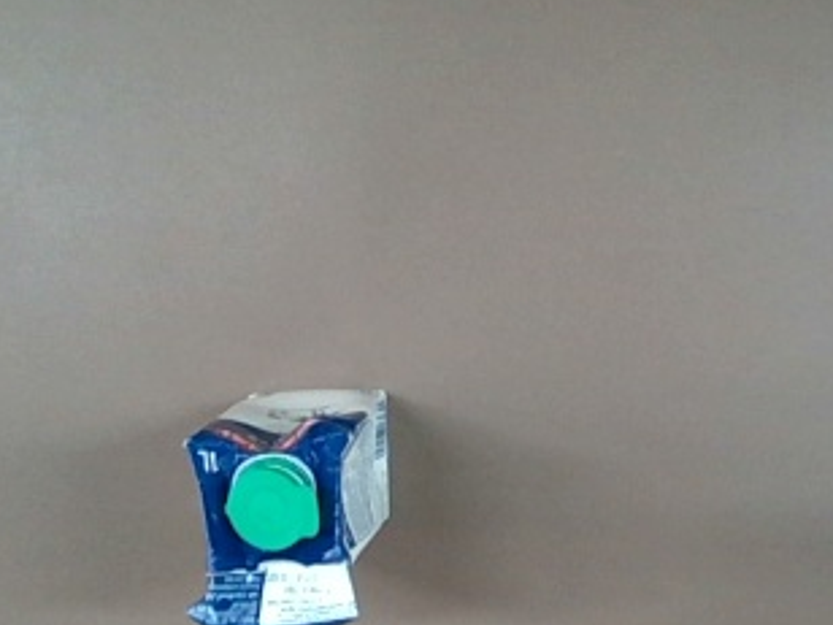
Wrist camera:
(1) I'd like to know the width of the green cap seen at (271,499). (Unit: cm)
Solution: 3.3 centimetres or so.
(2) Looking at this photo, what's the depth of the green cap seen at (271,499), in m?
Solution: Somewhere near 0.370 metres.
